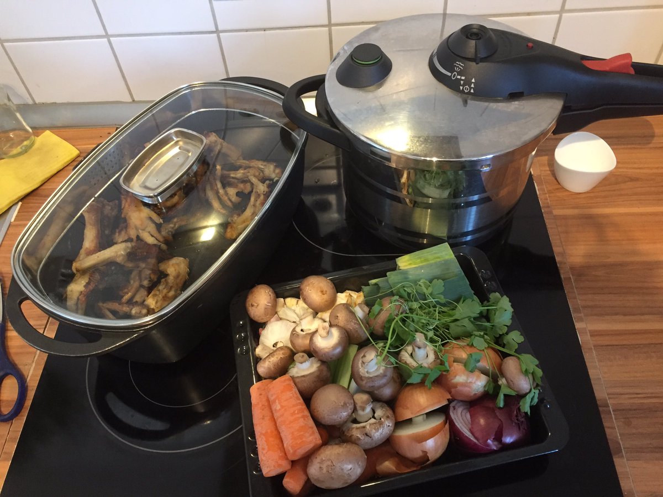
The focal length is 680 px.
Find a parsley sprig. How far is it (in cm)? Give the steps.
Location: (455, 330)
Edge pixels: (377, 301), (540, 370)
Span in the image = sqrt((540 - 377)**2 + (370 - 301)**2) = 177 px
Actual span ~ 16.3 cm
Depth = focal length * actual span / span in the image = 680 * 16.3 / 177 = 62.6 cm
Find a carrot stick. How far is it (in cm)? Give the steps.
Location: (267, 432)
Edge pixels: (257, 382), (275, 474)
Span in the image = sqrt((275 - 257)**2 + (474 - 382)**2) = 94 px
Actual span ~ 8.1 cm
Depth = focal length * actual span / span in the image = 680 * 8.1 / 94 = 58.6 cm
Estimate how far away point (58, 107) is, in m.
0.915
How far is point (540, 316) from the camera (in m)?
0.713
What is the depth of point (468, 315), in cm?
62.4
